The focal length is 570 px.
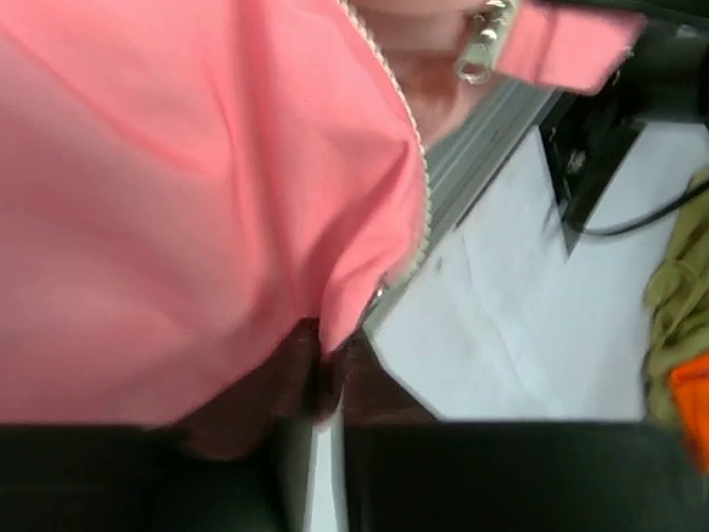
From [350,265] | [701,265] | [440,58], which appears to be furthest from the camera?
[701,265]

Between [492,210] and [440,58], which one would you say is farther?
[492,210]

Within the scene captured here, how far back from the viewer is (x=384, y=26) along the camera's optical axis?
6.73 inches

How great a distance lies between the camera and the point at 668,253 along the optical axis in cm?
59.7

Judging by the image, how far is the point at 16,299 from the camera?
153 millimetres

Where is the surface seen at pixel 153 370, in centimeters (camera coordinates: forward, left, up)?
(17.8, 6.4, -3.3)

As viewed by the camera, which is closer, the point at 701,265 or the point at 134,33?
the point at 134,33

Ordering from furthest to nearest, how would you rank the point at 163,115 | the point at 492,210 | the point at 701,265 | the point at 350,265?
the point at 701,265, the point at 492,210, the point at 163,115, the point at 350,265

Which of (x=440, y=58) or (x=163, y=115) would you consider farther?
(x=440, y=58)

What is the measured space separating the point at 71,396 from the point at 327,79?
11.9 cm

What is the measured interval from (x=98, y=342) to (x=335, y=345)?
0.273ft

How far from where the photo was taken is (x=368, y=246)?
0.446 feet

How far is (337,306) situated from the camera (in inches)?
5.20

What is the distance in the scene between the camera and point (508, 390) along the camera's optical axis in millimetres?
397

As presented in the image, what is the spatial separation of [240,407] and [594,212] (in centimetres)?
40.5

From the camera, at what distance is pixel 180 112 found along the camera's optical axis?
0.520 ft

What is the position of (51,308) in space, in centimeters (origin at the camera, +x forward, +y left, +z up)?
(15.9, 8.6, -1.2)

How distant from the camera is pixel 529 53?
183 mm

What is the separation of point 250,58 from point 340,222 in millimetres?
50

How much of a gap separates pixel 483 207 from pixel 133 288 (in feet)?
0.693

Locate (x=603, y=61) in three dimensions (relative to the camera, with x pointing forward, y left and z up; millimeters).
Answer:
(185, -82, 67)

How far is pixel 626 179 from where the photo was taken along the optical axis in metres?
0.465
